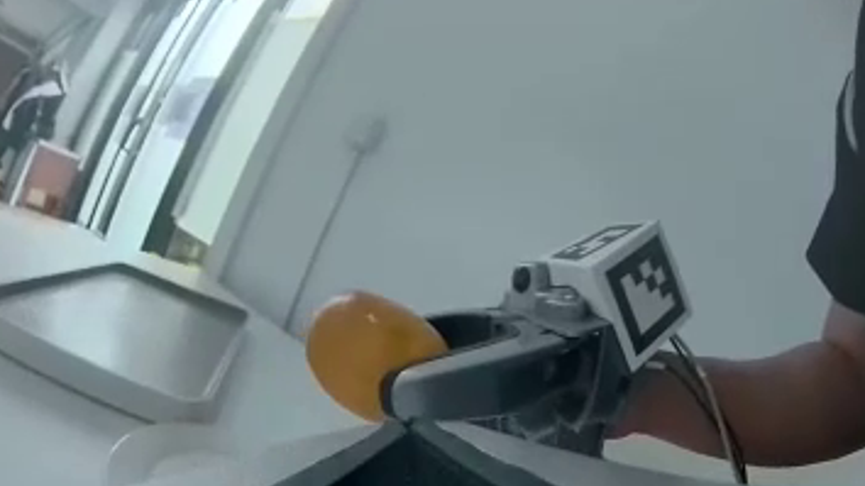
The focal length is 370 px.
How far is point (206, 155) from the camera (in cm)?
179.0
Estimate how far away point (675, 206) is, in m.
0.58
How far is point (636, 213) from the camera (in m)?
0.61
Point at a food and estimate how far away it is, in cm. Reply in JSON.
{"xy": [367, 343], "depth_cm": 18.4}
